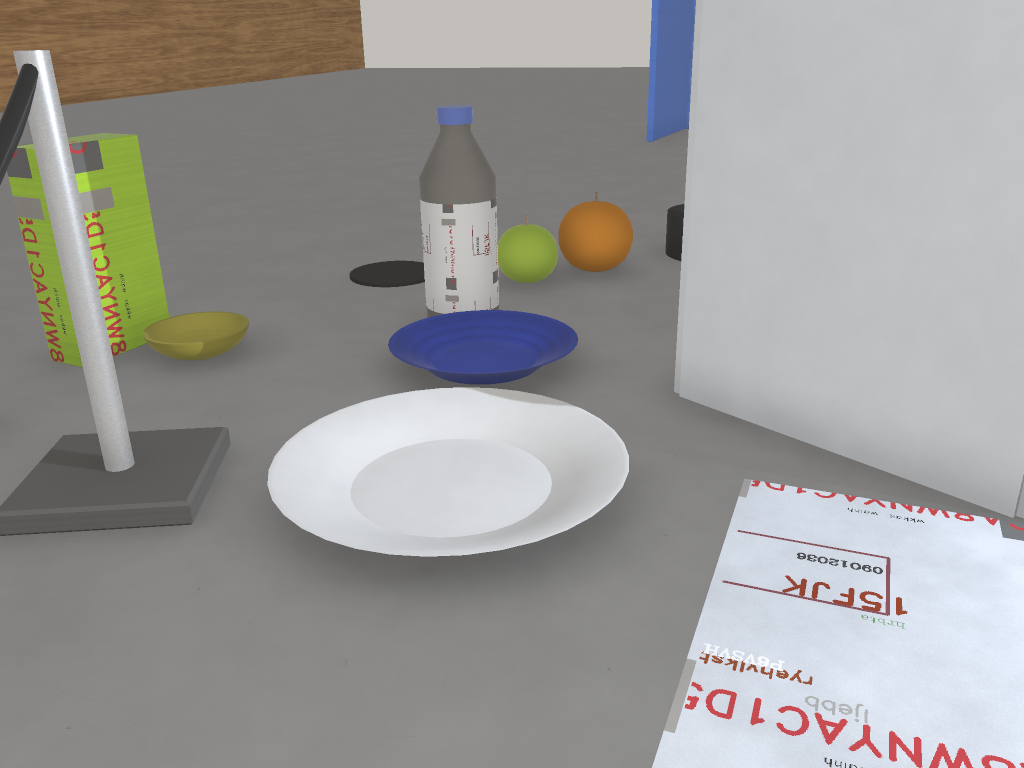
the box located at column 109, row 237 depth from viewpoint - 27.7in
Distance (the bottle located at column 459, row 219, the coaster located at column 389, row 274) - 8.6in
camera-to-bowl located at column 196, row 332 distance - 29.6in
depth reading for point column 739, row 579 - 16.6in
